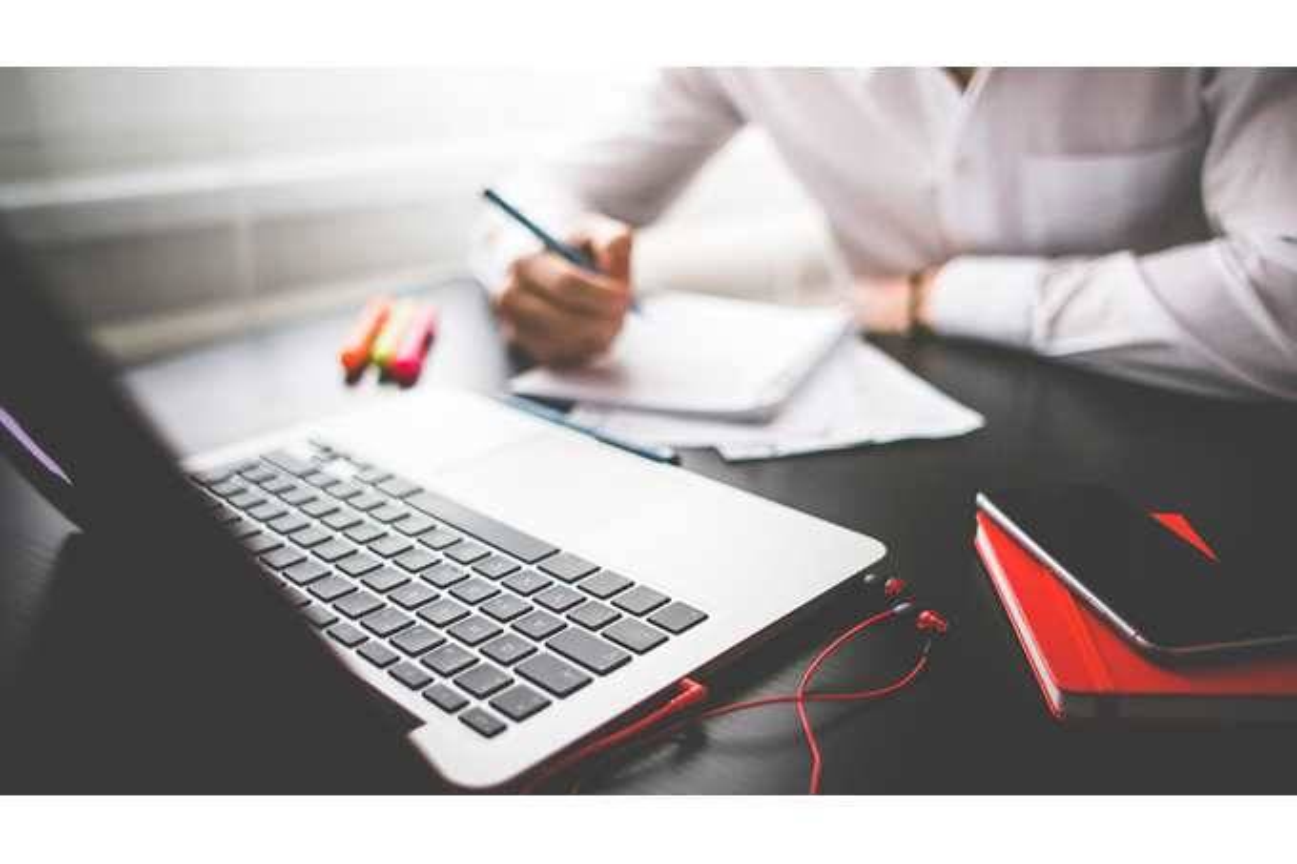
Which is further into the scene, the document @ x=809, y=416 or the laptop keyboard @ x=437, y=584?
The document is further away.
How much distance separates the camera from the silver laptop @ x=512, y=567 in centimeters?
It's 63.2cm away.
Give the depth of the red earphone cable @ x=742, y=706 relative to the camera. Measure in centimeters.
Depth: 56.6cm.
